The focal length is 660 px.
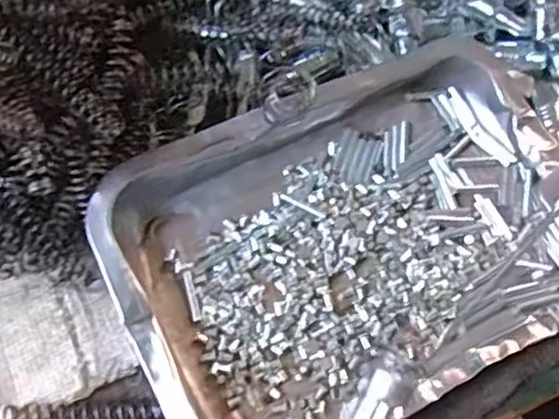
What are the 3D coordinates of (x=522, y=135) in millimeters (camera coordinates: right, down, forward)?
(146, -44, 386)

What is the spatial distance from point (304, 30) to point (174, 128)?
9.7 centimetres

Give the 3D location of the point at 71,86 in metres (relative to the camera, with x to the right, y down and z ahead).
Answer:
(-0.097, -0.058, 0.327)

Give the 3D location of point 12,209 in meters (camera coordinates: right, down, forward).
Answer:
(-0.137, 0.000, 0.355)

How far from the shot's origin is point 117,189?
35.4cm

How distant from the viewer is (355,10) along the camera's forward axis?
408 mm

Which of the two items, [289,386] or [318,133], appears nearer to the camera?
[289,386]

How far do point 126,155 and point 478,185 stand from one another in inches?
7.93

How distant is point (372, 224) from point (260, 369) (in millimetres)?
104

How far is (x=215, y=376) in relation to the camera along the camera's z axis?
1.107ft

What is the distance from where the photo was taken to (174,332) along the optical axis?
0.346 meters

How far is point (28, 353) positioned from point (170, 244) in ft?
0.304

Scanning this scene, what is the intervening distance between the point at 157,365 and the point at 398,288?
134mm

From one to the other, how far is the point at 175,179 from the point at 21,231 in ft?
0.274

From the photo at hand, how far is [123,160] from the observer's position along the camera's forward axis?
0.360 metres

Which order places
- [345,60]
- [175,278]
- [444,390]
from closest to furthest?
1. [444,390]
2. [175,278]
3. [345,60]

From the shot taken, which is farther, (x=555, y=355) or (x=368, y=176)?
(x=368, y=176)

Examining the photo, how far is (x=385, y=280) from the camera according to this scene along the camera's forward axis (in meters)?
0.363

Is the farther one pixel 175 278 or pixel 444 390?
pixel 175 278

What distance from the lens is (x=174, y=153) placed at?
36.8 centimetres

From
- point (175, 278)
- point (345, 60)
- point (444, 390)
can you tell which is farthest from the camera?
point (345, 60)

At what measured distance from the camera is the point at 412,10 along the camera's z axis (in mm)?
412

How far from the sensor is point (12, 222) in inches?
14.08
